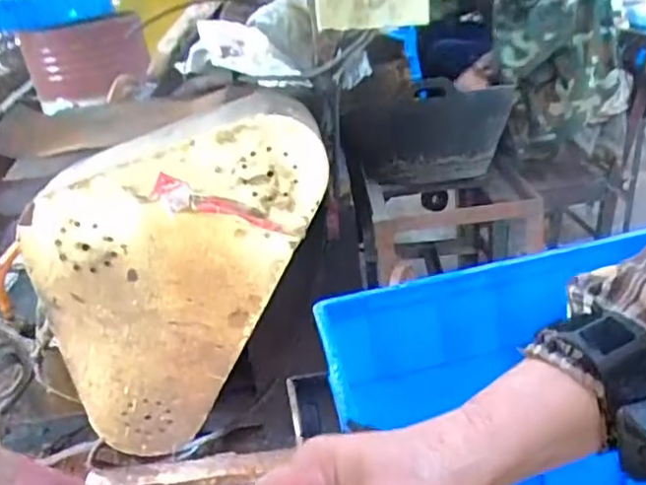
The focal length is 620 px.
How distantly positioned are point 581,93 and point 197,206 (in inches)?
45.55

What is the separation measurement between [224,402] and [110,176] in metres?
0.634

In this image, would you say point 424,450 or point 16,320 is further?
point 16,320

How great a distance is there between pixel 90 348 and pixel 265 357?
36.8 centimetres

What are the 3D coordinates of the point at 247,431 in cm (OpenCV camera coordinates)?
(-19.2, 48.1, 159.6)

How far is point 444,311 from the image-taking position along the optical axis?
871 millimetres

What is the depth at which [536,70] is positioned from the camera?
1.688m

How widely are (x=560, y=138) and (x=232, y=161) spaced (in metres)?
1.042

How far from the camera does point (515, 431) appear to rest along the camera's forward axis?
0.290 meters

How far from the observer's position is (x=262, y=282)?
50.19 inches

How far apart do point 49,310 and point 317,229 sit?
1.851 ft

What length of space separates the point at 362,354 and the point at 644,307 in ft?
1.927

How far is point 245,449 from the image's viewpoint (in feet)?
5.280

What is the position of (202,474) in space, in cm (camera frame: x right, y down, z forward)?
(-29.8, 57.4, 155.4)

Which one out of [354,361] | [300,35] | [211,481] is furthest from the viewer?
[211,481]

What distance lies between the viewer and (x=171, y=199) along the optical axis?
1178mm

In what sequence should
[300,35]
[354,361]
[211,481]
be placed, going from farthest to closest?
[211,481], [300,35], [354,361]

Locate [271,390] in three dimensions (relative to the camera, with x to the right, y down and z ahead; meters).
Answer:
(-0.123, 0.353, 1.486)

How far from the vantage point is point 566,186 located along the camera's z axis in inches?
74.19

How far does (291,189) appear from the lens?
1192 millimetres

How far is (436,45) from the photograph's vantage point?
76.46 inches

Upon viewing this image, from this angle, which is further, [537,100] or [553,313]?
[537,100]

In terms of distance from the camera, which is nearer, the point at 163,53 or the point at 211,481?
the point at 211,481
